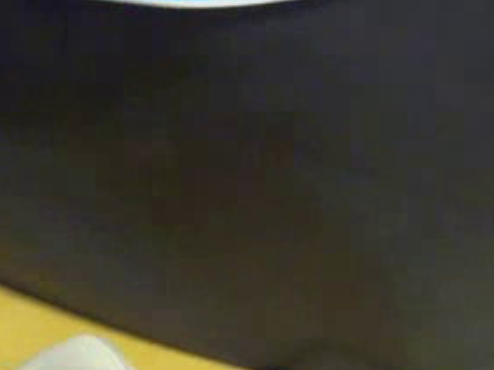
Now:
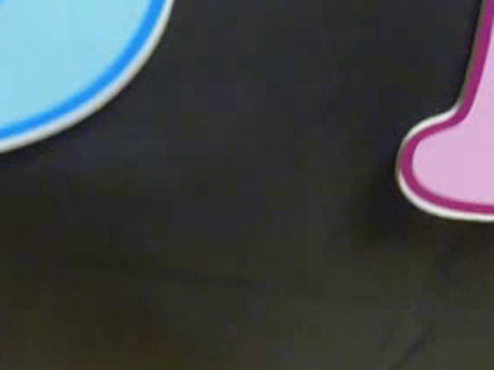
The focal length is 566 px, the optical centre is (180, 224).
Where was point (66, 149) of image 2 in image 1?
[306, 23]
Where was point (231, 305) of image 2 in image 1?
[424, 222]
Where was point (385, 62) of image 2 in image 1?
out of view
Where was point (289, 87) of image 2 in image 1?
out of view
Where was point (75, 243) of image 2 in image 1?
[284, 126]
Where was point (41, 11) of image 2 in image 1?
out of view
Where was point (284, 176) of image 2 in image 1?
out of view
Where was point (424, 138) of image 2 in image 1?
out of view
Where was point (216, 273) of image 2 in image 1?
[423, 185]
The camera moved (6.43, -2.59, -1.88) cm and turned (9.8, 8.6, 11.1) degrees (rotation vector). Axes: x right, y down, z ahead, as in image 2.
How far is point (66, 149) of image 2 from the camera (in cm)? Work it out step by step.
Same point in image 1: (306, 23)
Lens distortion: too large to triangulate
Depth by eye ~ 29.0 cm
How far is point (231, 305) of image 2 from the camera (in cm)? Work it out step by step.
Same point in image 1: (424, 222)
Lens distortion: too large to triangulate
Depth by eye ~ 33.5 cm
